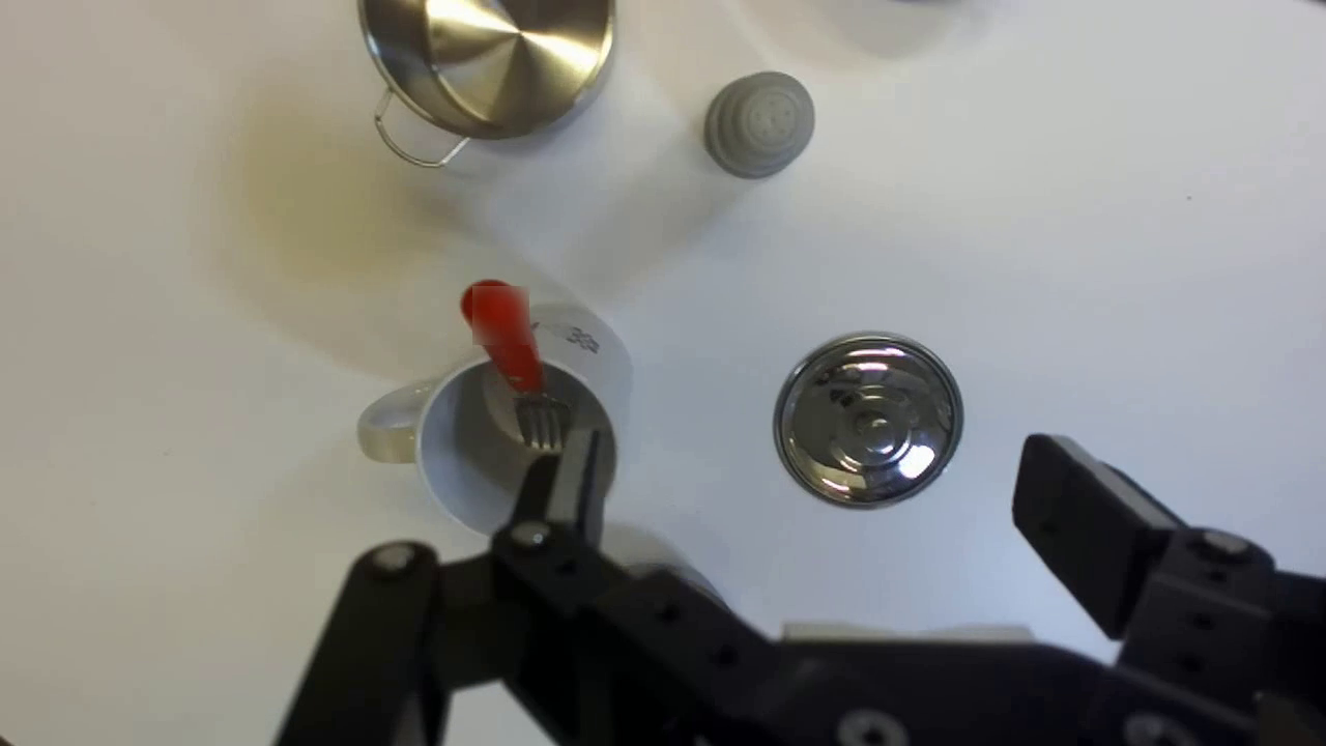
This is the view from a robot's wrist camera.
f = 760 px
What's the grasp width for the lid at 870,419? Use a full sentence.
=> The lid at 870,419 is roughly 9.7 cm across.
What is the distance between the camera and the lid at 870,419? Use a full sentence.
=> The lid at 870,419 sits 39.4 cm from the camera.
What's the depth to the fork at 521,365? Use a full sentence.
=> From where the picture was taken, the fork at 521,365 is about 24.8 cm away.
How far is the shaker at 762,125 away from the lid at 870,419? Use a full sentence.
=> A string stretched from the shaker at 762,125 to the lid at 870,419 would measure 17.3 cm.
